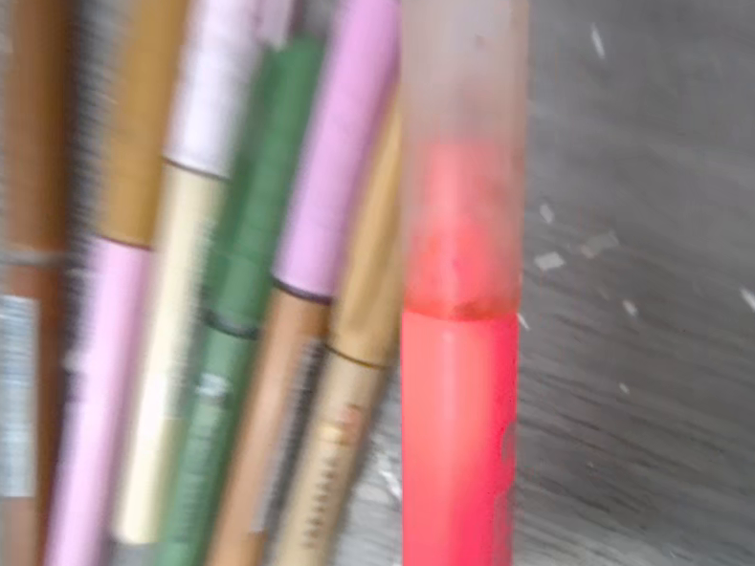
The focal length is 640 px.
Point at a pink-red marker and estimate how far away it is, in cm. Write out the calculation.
Position in the image: (465, 72)
Edge pixels: (403, 418), (515, 418)
Apparent span = 515 − 403 = 112 px
Real span ≈ 1.4 cm
Depth = focal length × real span ÷ apparent span = 640 × 1.4 ÷ 112 = 8.0 cm
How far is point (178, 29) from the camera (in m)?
0.132
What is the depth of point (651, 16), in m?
0.131
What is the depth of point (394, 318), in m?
0.132
